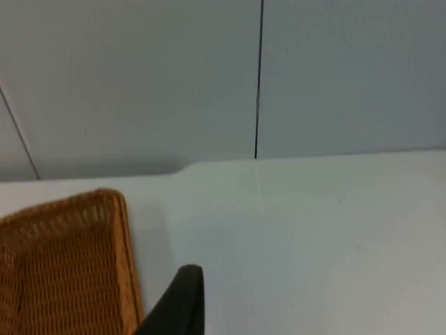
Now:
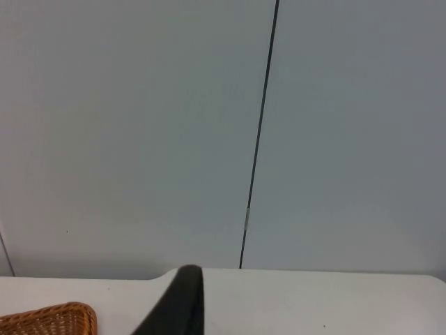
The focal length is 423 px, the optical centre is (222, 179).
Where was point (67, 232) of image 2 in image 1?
[86, 131]
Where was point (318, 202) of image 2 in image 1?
[328, 78]
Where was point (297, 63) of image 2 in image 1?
out of view
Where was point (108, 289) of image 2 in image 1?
[132, 184]
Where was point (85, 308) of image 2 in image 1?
[113, 193]
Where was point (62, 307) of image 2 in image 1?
[92, 193]
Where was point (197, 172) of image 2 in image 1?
[205, 54]
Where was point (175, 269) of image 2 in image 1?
[193, 163]
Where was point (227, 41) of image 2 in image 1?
out of view
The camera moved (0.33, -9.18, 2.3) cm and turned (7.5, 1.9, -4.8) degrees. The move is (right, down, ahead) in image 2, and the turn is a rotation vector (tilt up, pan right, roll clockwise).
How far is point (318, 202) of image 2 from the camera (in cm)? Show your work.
Same point in image 1: (328, 78)
Lens distortion: small
Corrected for the turn = (328, 78) rotated by (-7.5, -1.9, 4.8) degrees = (317, 144)
Shift in y = 144 − 202 = -58 px
Pixels from centre = 144 − 179 = -35 px
Depth = (focal length × move down − pixels from centre × move ahead) / shift = (423 × (-9.18) − (-35) × 2.3) / (-58) = (-3883.14 − (-80.5)) / (-58) = -3802.64 / (-58) = 65.6 cm
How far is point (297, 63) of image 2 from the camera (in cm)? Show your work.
Same point in image 1: out of view, so can't triangulate
Estimated depth ≈ 52.4 cm
